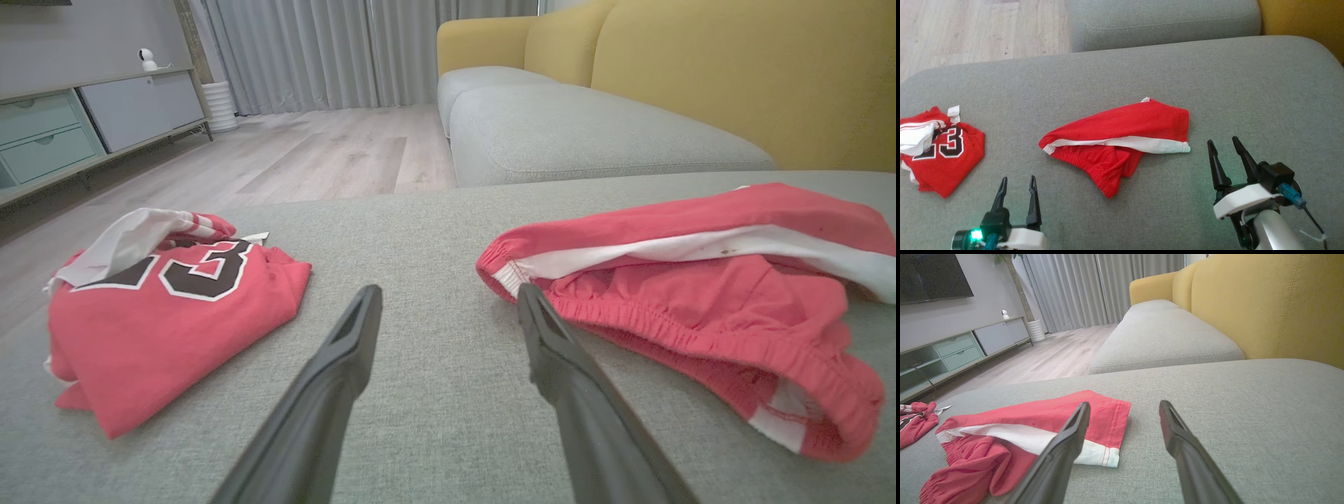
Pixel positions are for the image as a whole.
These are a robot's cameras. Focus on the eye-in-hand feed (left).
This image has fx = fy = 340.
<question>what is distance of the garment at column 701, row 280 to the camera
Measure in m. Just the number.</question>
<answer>0.174</answer>
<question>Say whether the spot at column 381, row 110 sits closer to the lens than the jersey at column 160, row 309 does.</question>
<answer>no</answer>
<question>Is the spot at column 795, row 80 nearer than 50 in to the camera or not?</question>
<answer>yes</answer>
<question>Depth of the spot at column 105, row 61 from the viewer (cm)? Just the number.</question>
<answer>193.0</answer>
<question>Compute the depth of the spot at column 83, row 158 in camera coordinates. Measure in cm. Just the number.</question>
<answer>150.2</answer>
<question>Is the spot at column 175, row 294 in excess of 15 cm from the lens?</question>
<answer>yes</answer>
